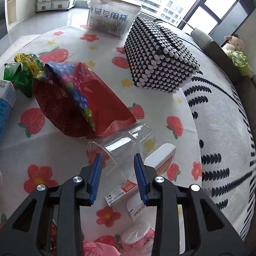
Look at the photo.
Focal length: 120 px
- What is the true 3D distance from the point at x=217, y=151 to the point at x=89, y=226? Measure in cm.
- Roughly 34.6 centimetres
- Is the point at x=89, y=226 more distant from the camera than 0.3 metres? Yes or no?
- No
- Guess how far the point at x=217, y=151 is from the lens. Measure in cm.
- Roughly 27.0 centimetres
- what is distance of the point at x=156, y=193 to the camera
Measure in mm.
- Roughly 71 millimetres
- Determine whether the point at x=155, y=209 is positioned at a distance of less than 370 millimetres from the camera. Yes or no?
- Yes
